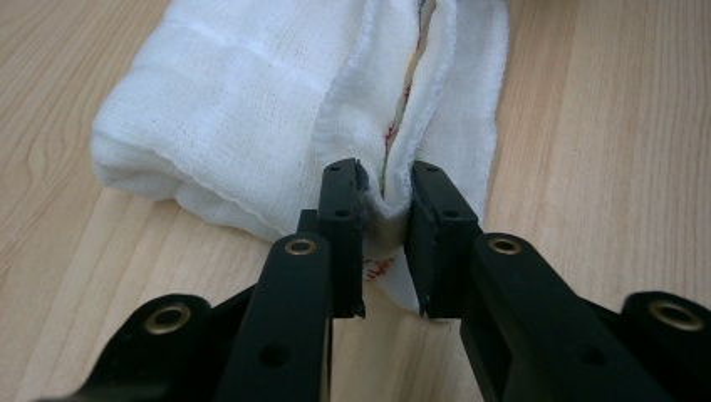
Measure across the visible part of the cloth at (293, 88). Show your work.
True span ~ 12.0 cm
Edges: (154, 31), (488, 168)
Span in pixels = sqrt((488 - 154)**2 + (168 - 31)**2) = 361 px
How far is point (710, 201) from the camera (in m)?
0.122
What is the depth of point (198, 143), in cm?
10.8
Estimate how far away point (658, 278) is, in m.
0.113
